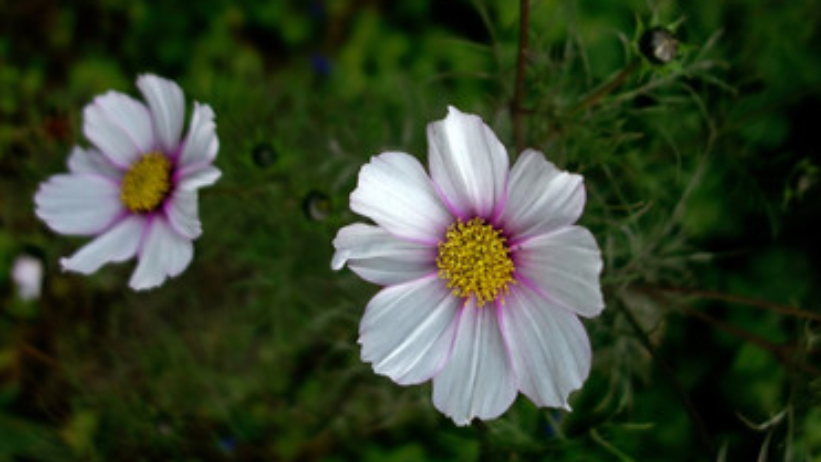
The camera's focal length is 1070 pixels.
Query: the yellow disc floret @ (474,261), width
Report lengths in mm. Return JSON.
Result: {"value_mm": 17}
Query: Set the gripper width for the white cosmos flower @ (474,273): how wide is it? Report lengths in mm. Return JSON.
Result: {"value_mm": 70}
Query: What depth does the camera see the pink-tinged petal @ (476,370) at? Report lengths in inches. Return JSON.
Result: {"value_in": 9.7}
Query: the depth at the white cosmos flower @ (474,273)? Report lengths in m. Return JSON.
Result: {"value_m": 0.255}
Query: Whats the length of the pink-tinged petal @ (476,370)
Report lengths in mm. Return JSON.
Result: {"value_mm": 28}
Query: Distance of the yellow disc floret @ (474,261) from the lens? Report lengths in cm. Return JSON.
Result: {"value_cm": 25.5}
